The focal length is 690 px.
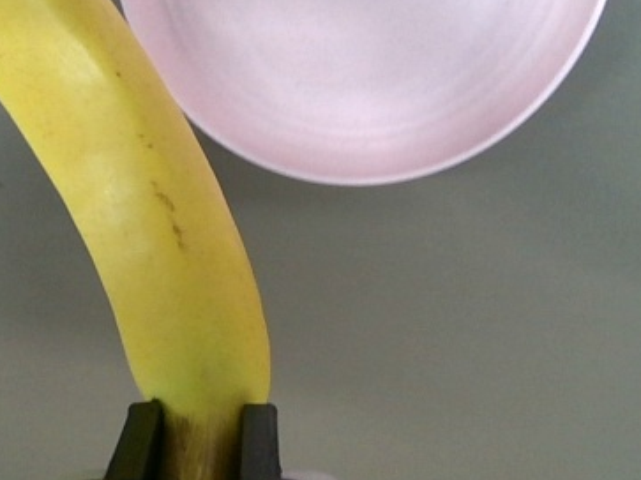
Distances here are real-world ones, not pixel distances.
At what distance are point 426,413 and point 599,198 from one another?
0.148m

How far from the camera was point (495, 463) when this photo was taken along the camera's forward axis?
0.393 metres

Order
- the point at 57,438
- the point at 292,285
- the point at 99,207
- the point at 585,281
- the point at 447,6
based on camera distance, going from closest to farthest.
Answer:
the point at 99,207 < the point at 447,6 < the point at 585,281 < the point at 292,285 < the point at 57,438

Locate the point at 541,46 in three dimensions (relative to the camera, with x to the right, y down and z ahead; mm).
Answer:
(87, -77, 276)

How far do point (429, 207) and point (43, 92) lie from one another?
0.770 feet

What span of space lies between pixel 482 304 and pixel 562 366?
0.052 meters

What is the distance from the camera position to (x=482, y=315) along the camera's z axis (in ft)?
1.158

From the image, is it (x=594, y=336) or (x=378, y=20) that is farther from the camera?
(x=594, y=336)

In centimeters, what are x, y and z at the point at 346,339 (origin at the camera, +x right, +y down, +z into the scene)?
(1.3, 5.3, 37.2)

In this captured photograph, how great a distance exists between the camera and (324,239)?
1.139 feet

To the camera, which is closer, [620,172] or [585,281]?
[620,172]

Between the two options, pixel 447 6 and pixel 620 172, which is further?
pixel 620 172

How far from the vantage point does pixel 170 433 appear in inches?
5.66

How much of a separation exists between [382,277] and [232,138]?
0.105 meters

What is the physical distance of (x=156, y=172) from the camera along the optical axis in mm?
128

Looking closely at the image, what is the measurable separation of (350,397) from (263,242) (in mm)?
103

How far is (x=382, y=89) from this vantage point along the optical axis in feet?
0.983

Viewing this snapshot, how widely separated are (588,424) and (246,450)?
0.282m

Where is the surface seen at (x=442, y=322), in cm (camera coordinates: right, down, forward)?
(6.1, 4.1, 35.8)

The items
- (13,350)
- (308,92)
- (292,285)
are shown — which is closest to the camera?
(308,92)

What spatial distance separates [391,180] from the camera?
0.980ft

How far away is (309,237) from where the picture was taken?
34.8 centimetres

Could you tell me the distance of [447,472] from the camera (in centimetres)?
40.2
